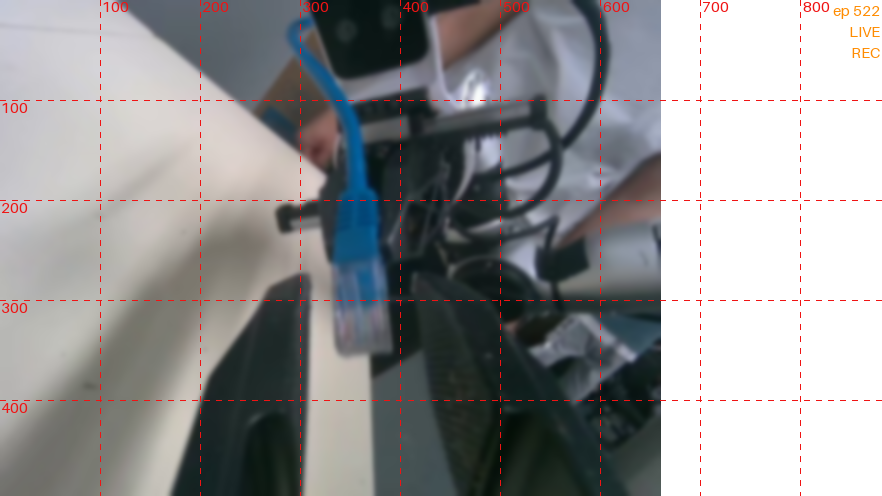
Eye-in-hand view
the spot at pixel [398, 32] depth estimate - 5.8 inches
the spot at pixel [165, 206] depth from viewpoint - 12.0 inches
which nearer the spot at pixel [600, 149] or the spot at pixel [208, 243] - the spot at pixel [208, 243]
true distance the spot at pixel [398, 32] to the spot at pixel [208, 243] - 8.4 inches
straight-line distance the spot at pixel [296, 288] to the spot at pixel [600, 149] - 27.1 inches
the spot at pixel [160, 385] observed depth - 7.9 inches
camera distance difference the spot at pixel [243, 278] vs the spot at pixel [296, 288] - 8.5 inches
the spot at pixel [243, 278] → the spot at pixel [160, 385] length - 4.7 inches
